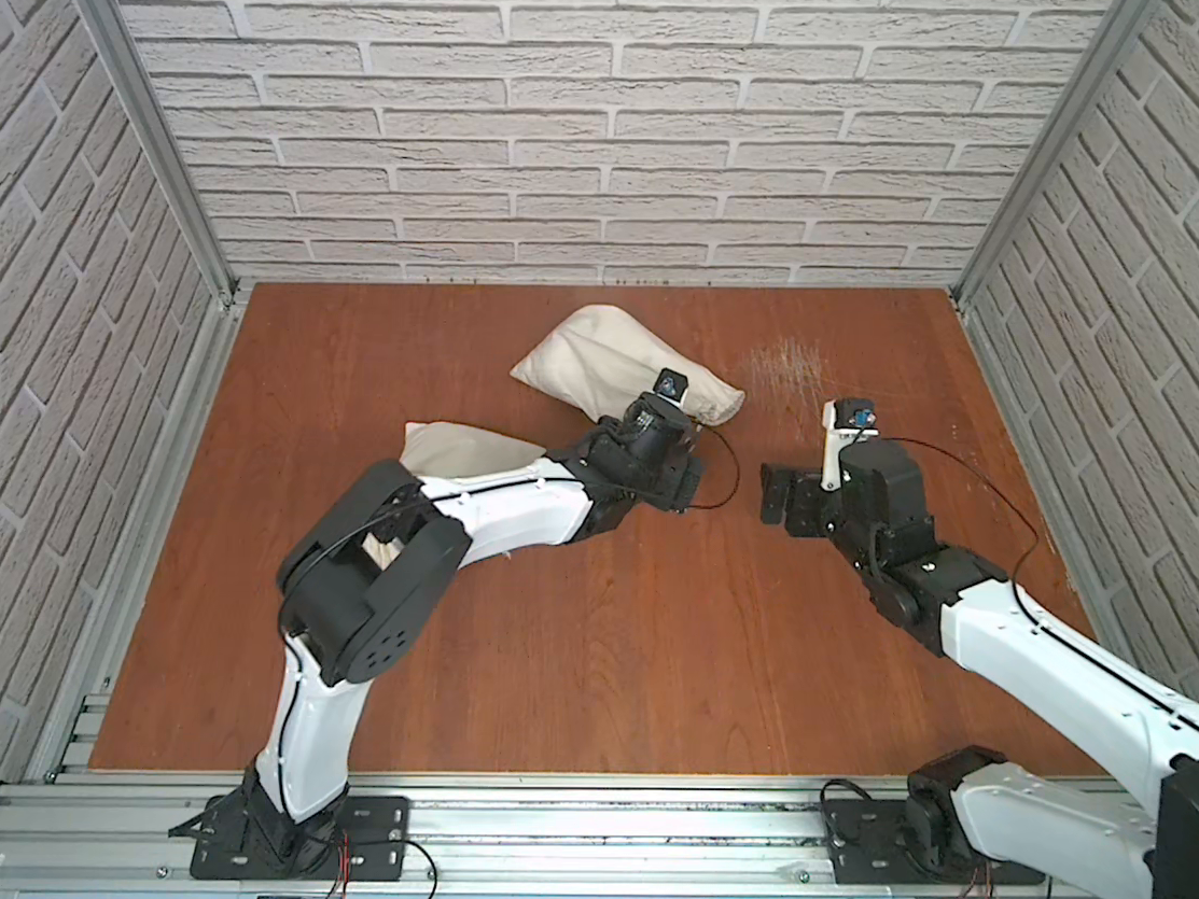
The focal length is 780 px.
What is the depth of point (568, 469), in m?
0.701
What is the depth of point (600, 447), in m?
0.761
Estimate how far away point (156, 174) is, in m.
1.065
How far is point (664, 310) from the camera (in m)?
1.213
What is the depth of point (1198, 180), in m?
0.822
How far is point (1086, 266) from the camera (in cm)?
99.9
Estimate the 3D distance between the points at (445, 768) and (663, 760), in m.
0.224
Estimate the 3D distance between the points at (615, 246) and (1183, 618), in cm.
82.6
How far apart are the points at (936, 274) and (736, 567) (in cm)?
63.5
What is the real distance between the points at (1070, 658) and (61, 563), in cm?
96.0
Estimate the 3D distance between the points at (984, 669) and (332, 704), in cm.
47.5
